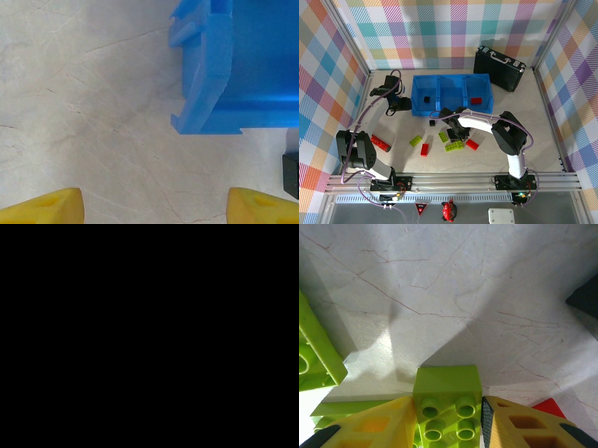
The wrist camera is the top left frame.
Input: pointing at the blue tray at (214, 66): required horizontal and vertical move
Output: 25 millimetres right and 33 millimetres up.
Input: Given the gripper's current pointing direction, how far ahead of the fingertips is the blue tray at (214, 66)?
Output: Approx. 41 millimetres.
